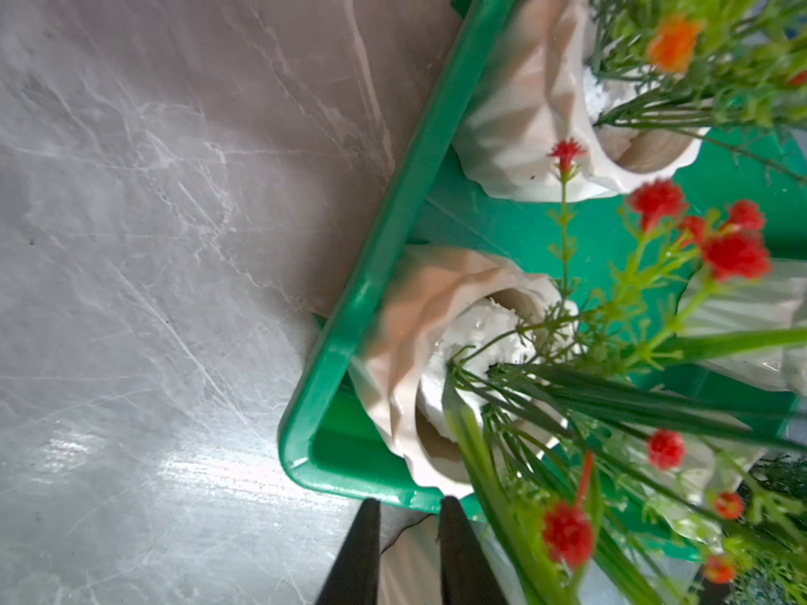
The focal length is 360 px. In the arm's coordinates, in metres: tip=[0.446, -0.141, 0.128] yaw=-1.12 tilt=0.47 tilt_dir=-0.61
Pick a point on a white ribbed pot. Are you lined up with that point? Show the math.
White ribbed pot: at (801, 294)
Spot straight below the gripper: (359, 418)
Error right in the picture ≈ 0.295 m
Error up in the picture ≈ 0.025 m
Picture right, in the arm's axes = (cos(yaw), sin(yaw)) = (cos(-1.12), sin(-1.12)) = (0.436, -0.900)
Picture up, in the arm's axes = (-sin(yaw), cos(yaw)) = (0.900, 0.436)
Move = error right × picture right + error up × picture up = 0.295 × (0.436, -0.900) + 0.025 × (0.900, 0.436) = (0.151, -0.255) m
Target = tip + move = (0.446, -0.141) + (0.151, -0.255) = (0.597, -0.396) m
Distance to move = √(0.151² + (-0.255)²) = 0.296 m
Lined up (within 0.02 m)? 0.296 ≥ 0.02, so no
